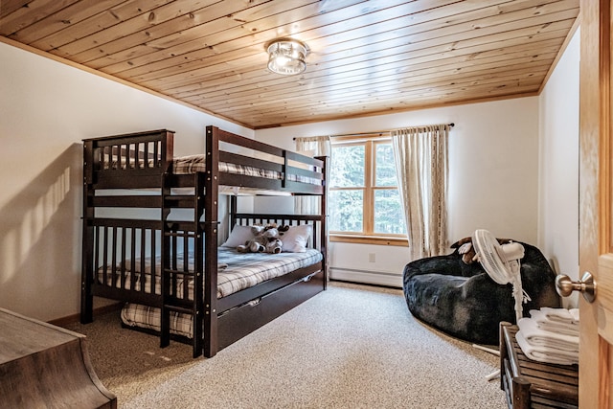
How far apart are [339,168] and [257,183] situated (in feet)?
6.67

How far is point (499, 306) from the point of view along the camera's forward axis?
240 centimetres

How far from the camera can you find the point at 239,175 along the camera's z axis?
256 centimetres

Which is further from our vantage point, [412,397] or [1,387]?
[412,397]

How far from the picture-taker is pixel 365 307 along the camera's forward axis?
333 cm

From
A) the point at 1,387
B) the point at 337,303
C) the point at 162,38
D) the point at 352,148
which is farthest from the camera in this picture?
the point at 352,148

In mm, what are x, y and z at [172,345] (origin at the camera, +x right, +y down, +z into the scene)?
(-979, 1031, 2416)

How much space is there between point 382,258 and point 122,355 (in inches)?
116

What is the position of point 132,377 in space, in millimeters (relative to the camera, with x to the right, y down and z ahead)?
(-1027, 1024, 1948)

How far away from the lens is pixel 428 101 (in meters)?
3.75

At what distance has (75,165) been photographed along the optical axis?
9.28 ft

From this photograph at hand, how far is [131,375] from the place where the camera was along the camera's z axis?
197 centimetres

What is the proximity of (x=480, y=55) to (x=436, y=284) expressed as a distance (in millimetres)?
1893

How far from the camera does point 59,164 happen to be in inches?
107

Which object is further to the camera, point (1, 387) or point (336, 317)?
point (336, 317)

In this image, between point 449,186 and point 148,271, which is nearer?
point 148,271

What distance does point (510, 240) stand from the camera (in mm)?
2996

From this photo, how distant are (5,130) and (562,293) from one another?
10.9ft

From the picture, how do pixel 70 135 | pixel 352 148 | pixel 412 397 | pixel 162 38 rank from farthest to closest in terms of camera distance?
pixel 352 148 → pixel 70 135 → pixel 162 38 → pixel 412 397

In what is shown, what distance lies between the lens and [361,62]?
2723 millimetres

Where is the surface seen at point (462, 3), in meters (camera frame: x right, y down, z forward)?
(0.89, -1.15, 1.89)

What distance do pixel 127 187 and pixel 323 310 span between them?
2064 millimetres

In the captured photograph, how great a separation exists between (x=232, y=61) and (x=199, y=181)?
1129 mm
